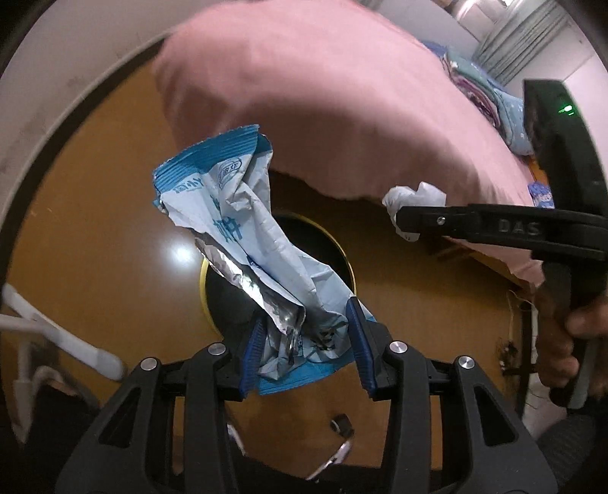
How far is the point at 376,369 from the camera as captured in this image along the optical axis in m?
0.070

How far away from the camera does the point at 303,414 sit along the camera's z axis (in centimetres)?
46.6

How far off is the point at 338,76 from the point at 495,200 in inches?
17.42

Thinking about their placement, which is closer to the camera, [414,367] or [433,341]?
[414,367]

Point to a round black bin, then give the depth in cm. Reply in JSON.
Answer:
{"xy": [338, 255], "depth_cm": 38.6}

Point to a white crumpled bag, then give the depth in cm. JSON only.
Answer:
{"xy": [414, 198], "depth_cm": 14.6}

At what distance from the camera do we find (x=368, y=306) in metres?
0.638

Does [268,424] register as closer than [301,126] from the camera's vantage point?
No

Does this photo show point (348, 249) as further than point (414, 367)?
Yes

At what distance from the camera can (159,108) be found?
56.6cm

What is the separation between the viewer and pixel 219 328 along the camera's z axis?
0.266 meters

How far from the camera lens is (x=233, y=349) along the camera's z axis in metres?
0.080

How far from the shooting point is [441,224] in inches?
5.17

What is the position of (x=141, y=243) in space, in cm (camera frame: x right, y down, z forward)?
(-37.9, -1.1, 44.5)

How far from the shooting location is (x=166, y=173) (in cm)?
9.7

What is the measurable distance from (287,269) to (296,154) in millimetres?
301

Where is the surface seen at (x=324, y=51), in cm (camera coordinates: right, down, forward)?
(3.3, -34.8, 30.4)

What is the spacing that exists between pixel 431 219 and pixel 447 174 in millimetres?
318

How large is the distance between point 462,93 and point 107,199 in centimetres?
185.1

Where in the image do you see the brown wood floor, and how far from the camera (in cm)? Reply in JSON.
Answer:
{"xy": [114, 213], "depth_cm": 43.1}
